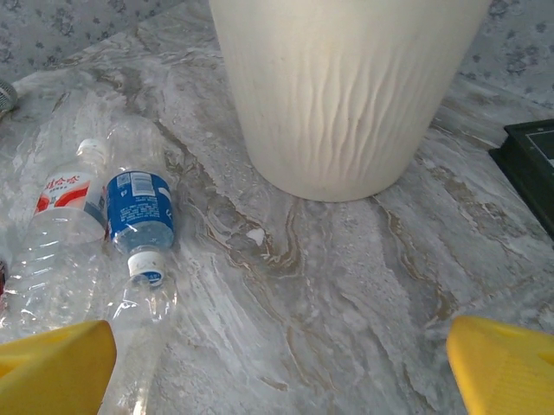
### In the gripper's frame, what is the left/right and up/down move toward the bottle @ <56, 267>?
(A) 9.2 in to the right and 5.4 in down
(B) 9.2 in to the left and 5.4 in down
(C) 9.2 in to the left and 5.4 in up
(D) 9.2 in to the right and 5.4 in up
(B)

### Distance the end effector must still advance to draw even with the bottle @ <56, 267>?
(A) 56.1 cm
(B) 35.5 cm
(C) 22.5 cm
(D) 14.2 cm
(C)

